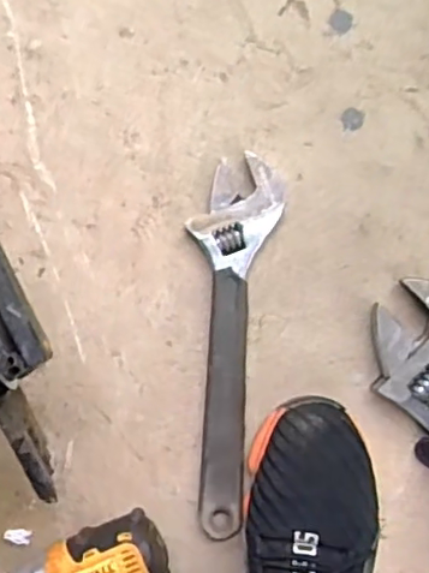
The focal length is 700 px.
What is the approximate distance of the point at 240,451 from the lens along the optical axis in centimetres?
54.8

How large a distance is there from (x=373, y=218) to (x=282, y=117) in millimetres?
106

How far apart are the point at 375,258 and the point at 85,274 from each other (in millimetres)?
228

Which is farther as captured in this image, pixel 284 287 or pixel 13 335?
pixel 284 287

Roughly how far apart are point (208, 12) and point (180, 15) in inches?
0.84

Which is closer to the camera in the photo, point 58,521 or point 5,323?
point 5,323

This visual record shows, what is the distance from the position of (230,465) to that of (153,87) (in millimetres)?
301

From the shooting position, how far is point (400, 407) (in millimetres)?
544

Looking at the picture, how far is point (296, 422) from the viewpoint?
500 mm

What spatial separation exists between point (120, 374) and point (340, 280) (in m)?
0.190

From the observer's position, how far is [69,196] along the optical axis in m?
0.548

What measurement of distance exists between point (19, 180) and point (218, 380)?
0.710 ft

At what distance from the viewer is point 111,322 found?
55.0cm

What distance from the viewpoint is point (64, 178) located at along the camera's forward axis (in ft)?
1.796

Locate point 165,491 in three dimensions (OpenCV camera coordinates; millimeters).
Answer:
(-40, 165, 554)

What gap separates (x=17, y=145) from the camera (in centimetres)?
54.6

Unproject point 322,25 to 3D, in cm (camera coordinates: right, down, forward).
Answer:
(8.4, -20.3, 55.4)

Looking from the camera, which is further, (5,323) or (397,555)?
(397,555)

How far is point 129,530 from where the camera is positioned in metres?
0.502

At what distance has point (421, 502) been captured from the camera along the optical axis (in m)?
0.561

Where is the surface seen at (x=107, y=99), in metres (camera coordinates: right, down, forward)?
(-0.082, -0.144, 0.549)
